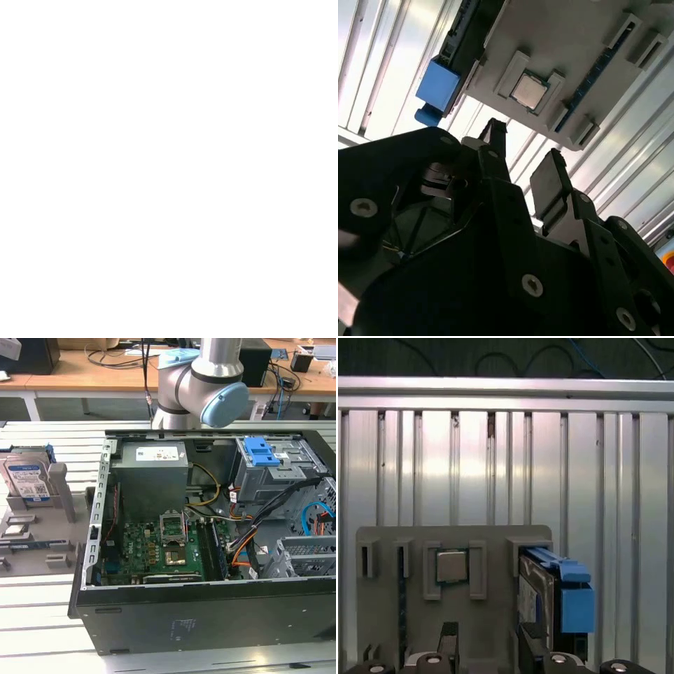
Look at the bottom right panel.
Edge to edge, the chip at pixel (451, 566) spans 1.2 in.
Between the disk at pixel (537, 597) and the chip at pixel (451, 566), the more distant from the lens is the chip.
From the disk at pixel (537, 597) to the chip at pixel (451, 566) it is 4.7 in.
